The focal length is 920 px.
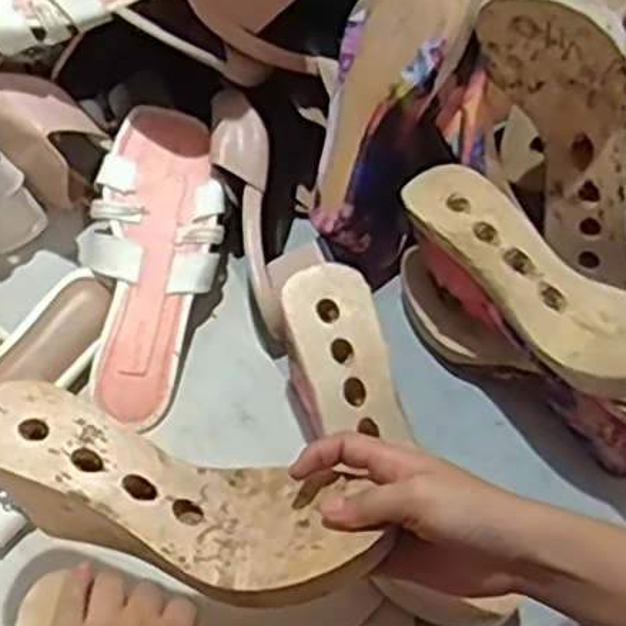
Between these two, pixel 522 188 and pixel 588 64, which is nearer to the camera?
pixel 588 64

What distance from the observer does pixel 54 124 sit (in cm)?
68.0

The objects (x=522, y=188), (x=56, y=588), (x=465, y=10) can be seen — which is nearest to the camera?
(x=56, y=588)

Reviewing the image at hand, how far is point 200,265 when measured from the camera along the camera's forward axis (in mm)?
673

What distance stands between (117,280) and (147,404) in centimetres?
9.5

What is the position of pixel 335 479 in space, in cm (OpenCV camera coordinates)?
(1.2, 9.3, 51.2)

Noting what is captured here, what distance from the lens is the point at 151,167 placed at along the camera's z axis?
0.69 m

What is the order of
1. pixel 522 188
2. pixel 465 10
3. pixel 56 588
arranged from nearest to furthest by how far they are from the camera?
pixel 56 588 < pixel 465 10 < pixel 522 188

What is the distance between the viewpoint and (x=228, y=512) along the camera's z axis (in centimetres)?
50.3

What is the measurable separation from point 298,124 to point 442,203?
14.9 cm

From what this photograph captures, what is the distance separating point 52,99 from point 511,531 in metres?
0.46

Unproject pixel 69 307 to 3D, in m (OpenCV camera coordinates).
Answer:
(-0.180, -0.004, 0.675)

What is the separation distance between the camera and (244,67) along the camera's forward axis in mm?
679

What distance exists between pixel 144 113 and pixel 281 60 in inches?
4.44

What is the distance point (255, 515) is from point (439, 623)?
0.14 meters

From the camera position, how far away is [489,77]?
655mm

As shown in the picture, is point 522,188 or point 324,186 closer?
point 324,186

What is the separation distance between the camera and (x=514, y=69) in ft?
2.10

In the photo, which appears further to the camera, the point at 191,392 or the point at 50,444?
the point at 191,392

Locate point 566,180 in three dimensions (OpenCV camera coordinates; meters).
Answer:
(0.177, -0.092, 0.668)

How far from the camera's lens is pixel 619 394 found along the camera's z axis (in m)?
0.56

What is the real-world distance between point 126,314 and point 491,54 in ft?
1.00

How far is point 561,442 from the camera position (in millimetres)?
646
